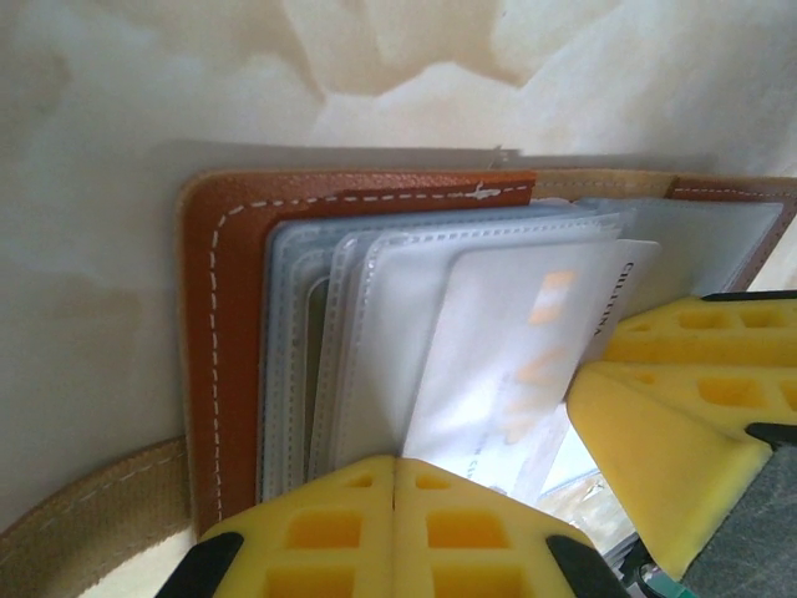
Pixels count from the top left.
Query: Tell me whether the open reddish-brown leather card holder seen at column 226, row 324 is left or right of the end effector.
Options: left | right
Result: left
Query: The whitish thin plastic credit card seen at column 523, row 350: lateral and vertical shift needed to align the TCP?
Options: right by 2.5cm, down by 2.2cm | left by 2.5cm, up by 2.2cm | right by 2.5cm, up by 2.2cm | left by 2.5cm, down by 2.2cm
Result: right by 2.5cm, up by 2.2cm
Query: vertical offset, wrist-cam image, gripper line to the open reddish-brown leather card holder seen at column 226, row 324
Options: up by 4.1cm | down by 4.1cm
Result: up by 4.1cm
